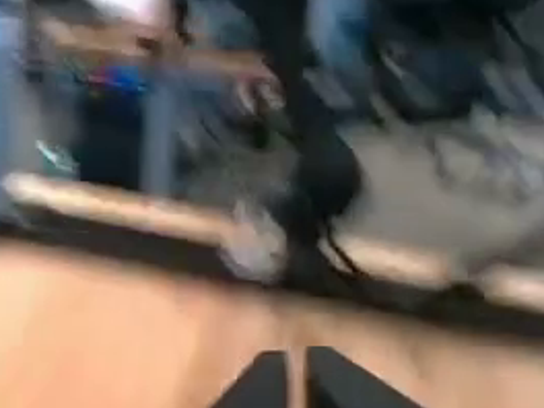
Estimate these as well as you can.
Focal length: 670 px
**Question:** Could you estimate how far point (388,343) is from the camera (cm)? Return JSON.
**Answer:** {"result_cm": 72.3}

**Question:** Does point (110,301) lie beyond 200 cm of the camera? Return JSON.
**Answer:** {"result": false}

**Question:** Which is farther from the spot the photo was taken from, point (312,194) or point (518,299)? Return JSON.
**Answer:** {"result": "point (518,299)"}

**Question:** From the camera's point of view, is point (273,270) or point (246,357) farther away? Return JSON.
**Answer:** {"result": "point (273,270)"}

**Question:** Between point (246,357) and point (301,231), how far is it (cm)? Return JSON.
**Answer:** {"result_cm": 15.6}

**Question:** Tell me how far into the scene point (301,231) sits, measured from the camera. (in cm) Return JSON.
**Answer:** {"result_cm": 73.4}

